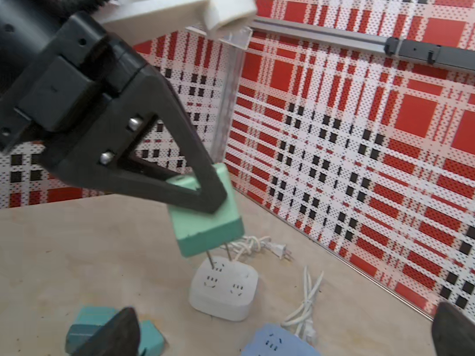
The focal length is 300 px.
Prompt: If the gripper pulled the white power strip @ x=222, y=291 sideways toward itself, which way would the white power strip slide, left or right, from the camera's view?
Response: Right.

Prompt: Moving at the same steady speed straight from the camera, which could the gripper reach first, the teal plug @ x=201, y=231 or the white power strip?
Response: The teal plug.

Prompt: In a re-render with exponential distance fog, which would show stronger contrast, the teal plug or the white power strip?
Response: The teal plug.

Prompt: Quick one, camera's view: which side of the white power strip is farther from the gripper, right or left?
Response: Left.

